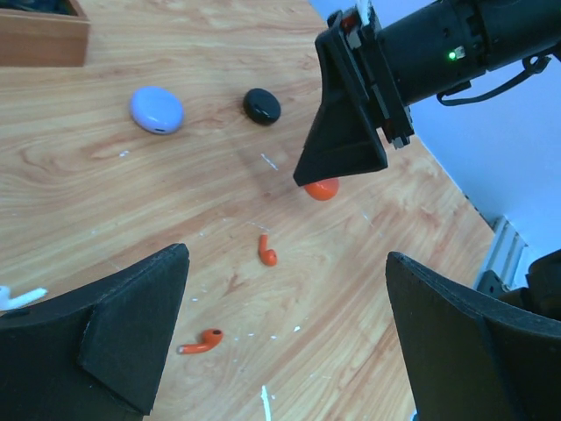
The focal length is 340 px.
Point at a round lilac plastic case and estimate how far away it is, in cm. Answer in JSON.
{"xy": [158, 110], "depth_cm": 31.8}
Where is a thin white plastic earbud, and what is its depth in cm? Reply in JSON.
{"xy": [19, 298], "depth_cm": 20.8}
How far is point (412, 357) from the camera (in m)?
0.115
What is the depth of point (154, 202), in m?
0.293
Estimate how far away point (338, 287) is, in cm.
35.9
